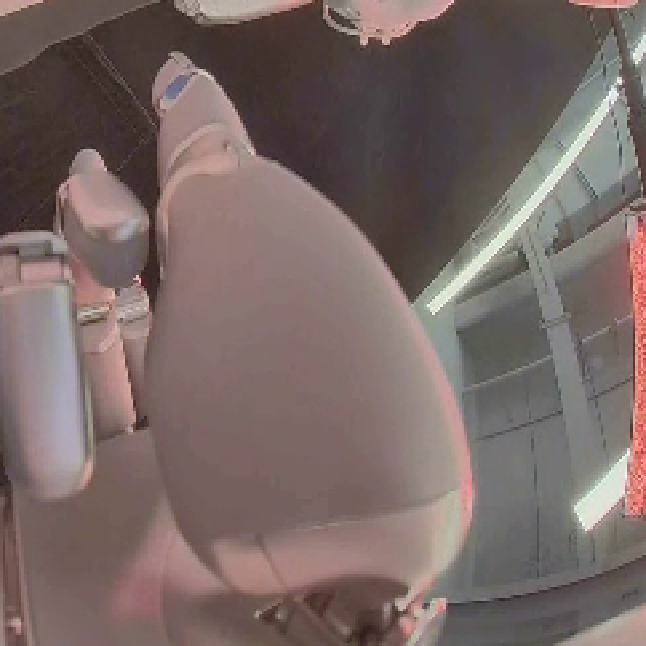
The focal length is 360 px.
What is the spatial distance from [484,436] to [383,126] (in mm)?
2278

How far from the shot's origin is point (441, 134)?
0.984m

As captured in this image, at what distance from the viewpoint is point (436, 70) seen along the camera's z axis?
2.881 feet

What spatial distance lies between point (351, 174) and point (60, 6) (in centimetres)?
86.1

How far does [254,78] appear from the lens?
0.783 metres

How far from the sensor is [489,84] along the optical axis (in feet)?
3.021

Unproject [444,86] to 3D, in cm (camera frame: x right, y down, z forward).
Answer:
(36.3, -48.2, 90.7)

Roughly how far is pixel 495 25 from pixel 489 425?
230.6 cm

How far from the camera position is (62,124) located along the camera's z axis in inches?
19.94

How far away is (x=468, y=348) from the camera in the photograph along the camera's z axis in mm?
2986

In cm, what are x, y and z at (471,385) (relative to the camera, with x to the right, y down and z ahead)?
(116.7, 42.2, 286.6)

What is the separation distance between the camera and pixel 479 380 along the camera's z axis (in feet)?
9.304

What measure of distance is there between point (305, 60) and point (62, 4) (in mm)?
679

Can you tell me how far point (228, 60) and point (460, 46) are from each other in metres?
0.624

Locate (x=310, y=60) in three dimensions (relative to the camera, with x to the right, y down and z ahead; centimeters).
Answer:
(-0.4, -50.3, 79.4)

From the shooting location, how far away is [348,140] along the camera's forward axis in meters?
0.942

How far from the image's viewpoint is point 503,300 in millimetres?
2767
